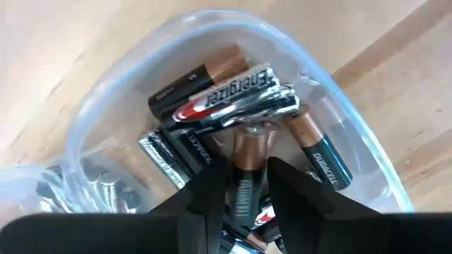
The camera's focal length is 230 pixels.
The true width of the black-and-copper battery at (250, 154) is 0.014 m.
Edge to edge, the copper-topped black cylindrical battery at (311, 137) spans 0.013 m.
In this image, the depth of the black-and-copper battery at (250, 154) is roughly 0.102 m.
